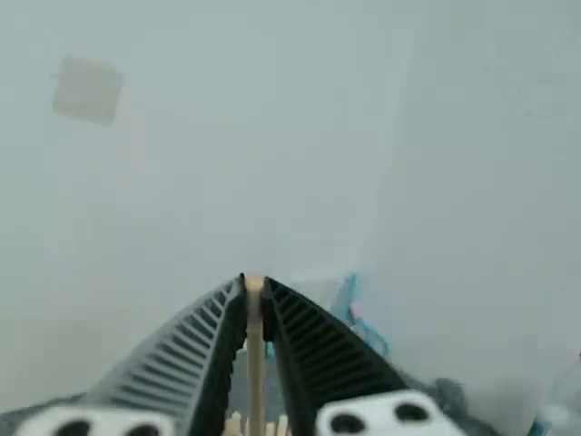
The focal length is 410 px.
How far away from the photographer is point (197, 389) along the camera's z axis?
8.1cm

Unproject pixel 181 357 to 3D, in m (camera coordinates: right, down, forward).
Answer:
(-0.022, 0.031, 0.089)

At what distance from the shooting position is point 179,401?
7.8cm

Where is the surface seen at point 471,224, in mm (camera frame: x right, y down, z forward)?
(266, 16, 583)

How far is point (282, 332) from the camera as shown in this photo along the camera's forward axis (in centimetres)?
9.7

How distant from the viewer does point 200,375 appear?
84mm

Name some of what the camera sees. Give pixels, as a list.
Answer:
- pale wall (273, 135)

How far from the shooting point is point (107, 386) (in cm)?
8.1

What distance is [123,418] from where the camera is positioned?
70 millimetres

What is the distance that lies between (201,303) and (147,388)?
0.028 metres

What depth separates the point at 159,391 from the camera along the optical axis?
3.15 inches

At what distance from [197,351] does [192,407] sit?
15 mm

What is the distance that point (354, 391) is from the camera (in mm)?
81
